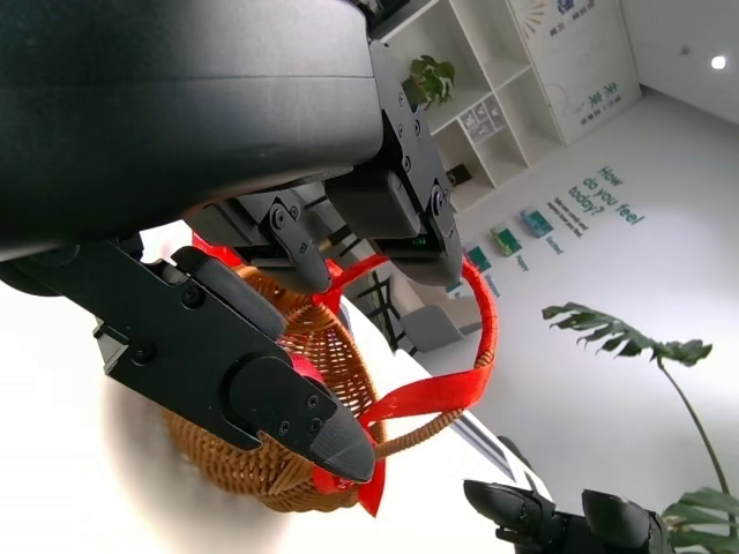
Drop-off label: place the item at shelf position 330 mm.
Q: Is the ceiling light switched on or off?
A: The ceiling light is switched on.
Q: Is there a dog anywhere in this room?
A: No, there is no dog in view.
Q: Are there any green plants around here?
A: Yes, there are.
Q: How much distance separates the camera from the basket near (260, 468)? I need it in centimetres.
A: ~28cm
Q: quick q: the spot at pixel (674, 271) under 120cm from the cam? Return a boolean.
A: false
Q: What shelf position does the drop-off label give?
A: The label gives a shelf position of 330 mm.
